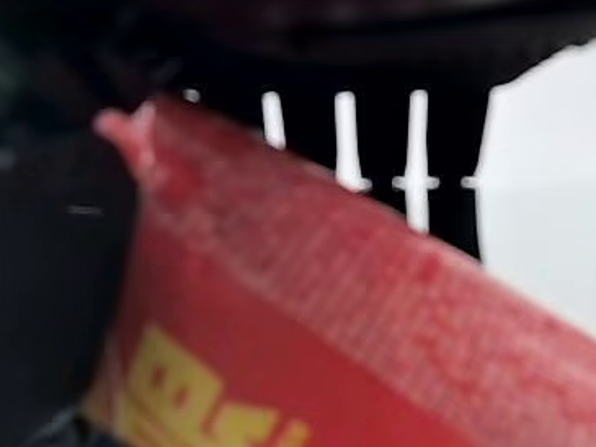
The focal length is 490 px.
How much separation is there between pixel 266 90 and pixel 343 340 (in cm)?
4.1

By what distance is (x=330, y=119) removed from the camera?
0.098 meters

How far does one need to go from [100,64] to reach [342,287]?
0.146ft

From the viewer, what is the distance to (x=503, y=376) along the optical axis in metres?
0.066

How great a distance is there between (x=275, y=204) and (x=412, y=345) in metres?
0.030

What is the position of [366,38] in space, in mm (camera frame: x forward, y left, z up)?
(60, -9, 23)

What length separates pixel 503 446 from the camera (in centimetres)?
6.2

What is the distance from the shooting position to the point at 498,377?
6.6cm

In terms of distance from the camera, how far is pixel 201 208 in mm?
78

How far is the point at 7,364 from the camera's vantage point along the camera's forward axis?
6.6cm

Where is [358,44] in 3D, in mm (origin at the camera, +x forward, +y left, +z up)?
(61, -8, 23)

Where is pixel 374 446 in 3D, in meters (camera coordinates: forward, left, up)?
(0.068, -0.011, -0.030)

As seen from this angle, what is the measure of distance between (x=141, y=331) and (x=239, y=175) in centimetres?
2.7

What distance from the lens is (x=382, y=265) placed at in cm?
7.5

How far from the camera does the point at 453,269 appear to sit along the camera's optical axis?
7.5cm

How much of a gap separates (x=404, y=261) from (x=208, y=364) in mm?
32

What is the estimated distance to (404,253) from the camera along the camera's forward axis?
76mm
